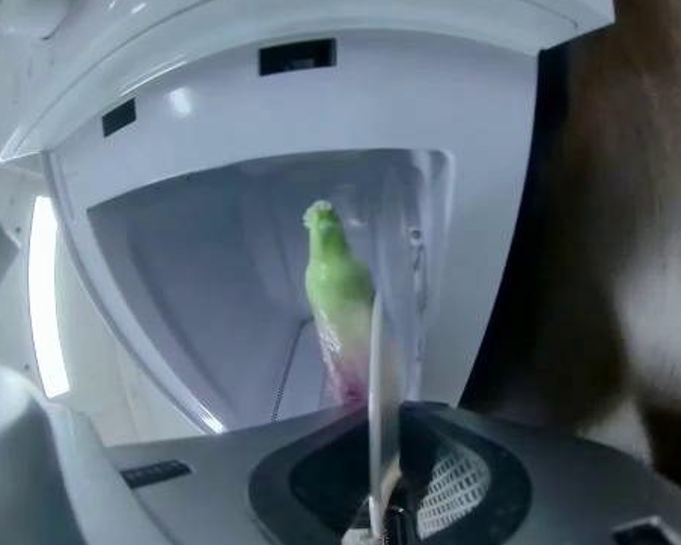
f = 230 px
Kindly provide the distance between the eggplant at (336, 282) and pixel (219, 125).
approx. 7.7 cm
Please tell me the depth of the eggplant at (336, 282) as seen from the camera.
approx. 10.4 cm
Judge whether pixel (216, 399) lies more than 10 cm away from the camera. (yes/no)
yes
